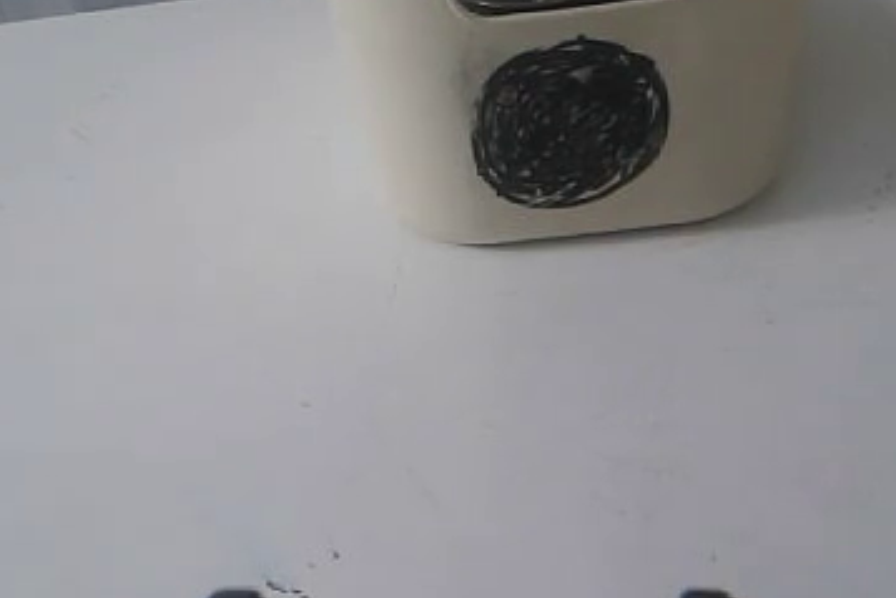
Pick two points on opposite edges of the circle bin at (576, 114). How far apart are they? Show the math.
Actual size ≈ 15.3 cm
Edges: (335, 22), (799, 22)
Apparent size = 799 − 335 = 464 px
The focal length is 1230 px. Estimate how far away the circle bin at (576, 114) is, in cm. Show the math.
Depth = focal length × actual size ÷ apparent size = 1230 × 15.3 ÷ 464 = 40.6 cm
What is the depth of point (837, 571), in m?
0.316
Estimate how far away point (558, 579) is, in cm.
32.4
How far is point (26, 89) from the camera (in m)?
0.624
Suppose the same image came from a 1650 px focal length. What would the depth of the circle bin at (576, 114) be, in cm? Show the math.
Depth = focal length × actual size ÷ apparent size = 1650 × 15.3 ÷ 464 = 54.4 cm
